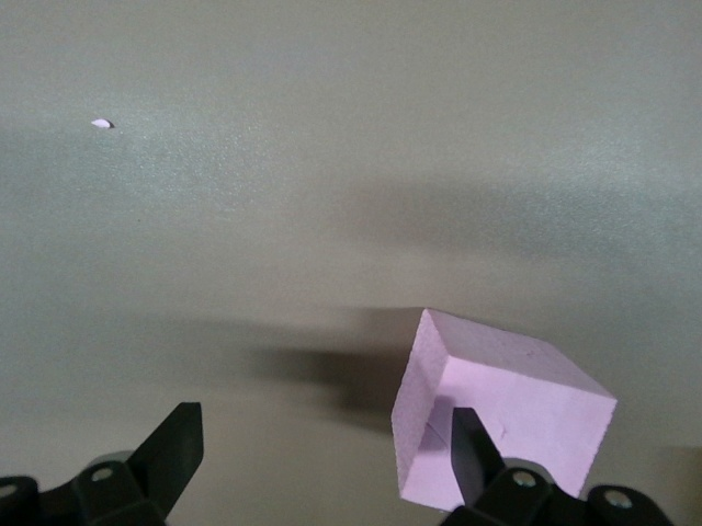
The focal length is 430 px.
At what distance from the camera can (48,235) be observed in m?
0.200

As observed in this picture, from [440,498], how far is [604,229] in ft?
0.458

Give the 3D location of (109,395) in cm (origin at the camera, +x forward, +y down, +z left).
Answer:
(21.5, 6.5, 12.5)

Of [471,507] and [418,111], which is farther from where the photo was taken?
[418,111]

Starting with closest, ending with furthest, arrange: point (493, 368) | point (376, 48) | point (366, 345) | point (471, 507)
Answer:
point (471, 507)
point (493, 368)
point (376, 48)
point (366, 345)

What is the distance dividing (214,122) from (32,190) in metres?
0.092

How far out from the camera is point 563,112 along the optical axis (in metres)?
0.187

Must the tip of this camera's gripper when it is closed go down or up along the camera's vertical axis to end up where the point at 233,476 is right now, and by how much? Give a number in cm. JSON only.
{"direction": "down", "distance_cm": 4.8}

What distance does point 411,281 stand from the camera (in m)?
0.202

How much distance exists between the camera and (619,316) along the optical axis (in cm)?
20.5

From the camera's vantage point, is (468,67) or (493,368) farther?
(468,67)

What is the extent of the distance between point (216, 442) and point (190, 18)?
202mm

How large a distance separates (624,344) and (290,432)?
0.173 m

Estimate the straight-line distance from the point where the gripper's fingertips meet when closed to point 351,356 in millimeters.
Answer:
50

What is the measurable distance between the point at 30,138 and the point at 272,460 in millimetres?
193

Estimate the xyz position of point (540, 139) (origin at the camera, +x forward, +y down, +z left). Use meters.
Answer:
(0.189, -0.057, -0.083)

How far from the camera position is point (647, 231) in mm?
197

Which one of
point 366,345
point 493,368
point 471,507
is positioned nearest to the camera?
point 471,507

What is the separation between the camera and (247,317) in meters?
0.206

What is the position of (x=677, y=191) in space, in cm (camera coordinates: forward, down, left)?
(19.3, -3.5, -14.8)

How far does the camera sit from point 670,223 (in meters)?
0.196

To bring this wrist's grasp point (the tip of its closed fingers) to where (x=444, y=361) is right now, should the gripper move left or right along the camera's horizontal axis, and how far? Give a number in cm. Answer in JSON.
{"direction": "right", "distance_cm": 4.2}

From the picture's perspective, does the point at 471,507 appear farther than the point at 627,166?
No

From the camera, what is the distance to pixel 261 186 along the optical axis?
0.194 meters

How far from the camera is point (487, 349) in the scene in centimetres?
16.8

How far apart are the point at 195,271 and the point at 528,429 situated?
0.157 m

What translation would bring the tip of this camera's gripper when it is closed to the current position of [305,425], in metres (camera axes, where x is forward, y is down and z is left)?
(0.053, 0.019, 0.015)
